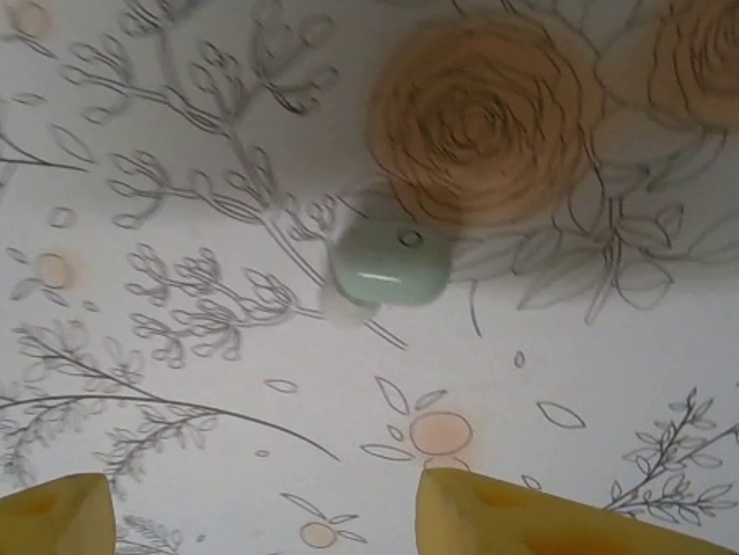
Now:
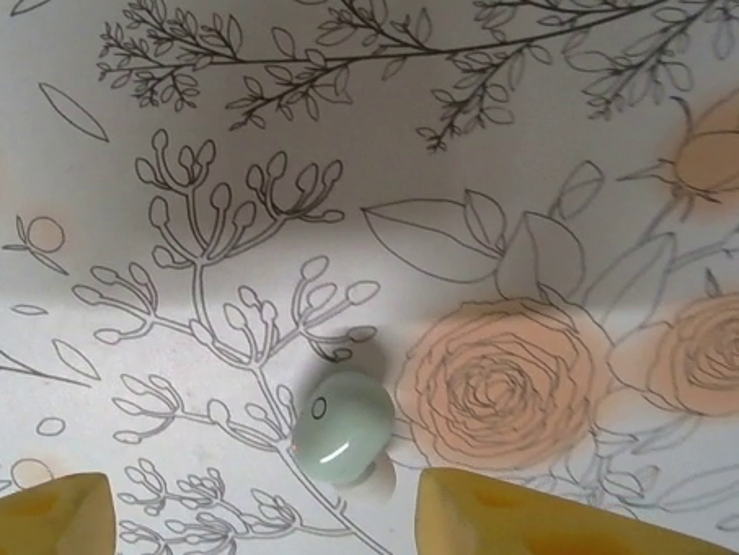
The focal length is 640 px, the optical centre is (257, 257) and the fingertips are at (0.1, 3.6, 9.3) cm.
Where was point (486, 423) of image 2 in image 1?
[470, 168]
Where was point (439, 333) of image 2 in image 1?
[401, 66]
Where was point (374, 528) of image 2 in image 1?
[371, 305]
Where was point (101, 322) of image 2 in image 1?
[89, 102]
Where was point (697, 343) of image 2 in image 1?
[702, 38]
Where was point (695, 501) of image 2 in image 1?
[736, 248]
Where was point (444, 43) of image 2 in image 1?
out of view
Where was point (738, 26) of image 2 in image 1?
out of view
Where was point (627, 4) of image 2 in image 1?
out of view
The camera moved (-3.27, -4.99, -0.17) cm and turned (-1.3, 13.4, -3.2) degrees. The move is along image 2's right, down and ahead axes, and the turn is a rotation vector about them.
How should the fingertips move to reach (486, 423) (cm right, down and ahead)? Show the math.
Same point in image 1: (470, 168)
Lens distortion: small
Corrected for the turn = (470, 168) rotated by (1.3, -13.4, 3.2) degrees = (318, 165)
Parallax in y = 165 - 423 = -258 px
Pixels from centre = 165 - 257 = -92 px
Depth = (focal length · move down - pixels from centre · move ahead) / parallax = (640 · (-4.99) - (-92) · (-0.17)) / (-258) = (-3193.6 - 15.64) / (-258) = -3209.24 / (-258) = 12.4 cm
Right of the camera = (x - centre x) · depth / focal length = (486 - 257) · 12.4 / 640 = 4.4 cm
Down from the camera = (y - centre y) · depth / focal length = (423 - 257) · 12.4 / 640 = 3.2 cm
From the fingertips = (right, down, depth) - fingertips = (4.4, 3.2, 12.4) - (0.1, 3.6, 9.3) = (4.3, -0.4, 3.1) cm
Is that point where the fingertips would close? no
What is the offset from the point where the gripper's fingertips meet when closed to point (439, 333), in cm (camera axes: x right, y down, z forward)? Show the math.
Same point in image 1: (401, 66)
Lens distortion: small
Corrected for the turn = (401, 66) rotated by (1.3, -13.4, 3.2) degrees = (260, 59)
Parallax in y = 59 - 333 = -274 px
Pixels from centre = 59 - 257 = -198 px
Depth = (focal length · move down - pixels from centre · move ahead) / parallax = (640 · (-4.99) - (-198) · (-0.17)) / (-274) = (-3193.6 - 33.66) / (-274) = -3227.26 / (-274) = 11.8 cm
Right of the camera = (x - centre x) · depth / focal length = (439 - 257) · 11.8 / 640 = 3.4 cm
Down from the camera = (y - centre y) · depth / focal length = (333 - 257) · 11.8 / 640 = 1.4 cm
From the fingertips = (right, down, depth) - fingertips = (3.4, 1.4, 11.8) - (0.1, 3.6, 9.3) = (3.3, -2.2, 2.5) cm
Is that point where the fingertips would close? no
